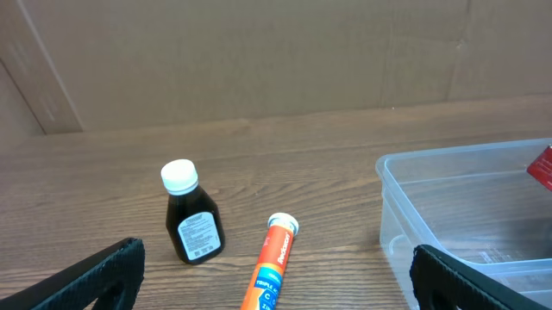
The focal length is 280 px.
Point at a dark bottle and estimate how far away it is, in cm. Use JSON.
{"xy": [194, 225], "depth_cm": 26.9}
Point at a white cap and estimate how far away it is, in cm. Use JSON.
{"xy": [178, 175], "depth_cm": 25.1}
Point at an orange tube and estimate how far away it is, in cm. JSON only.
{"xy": [265, 283], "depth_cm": 23.8}
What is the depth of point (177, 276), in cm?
28.3
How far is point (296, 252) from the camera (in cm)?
29.8
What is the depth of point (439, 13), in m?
0.515
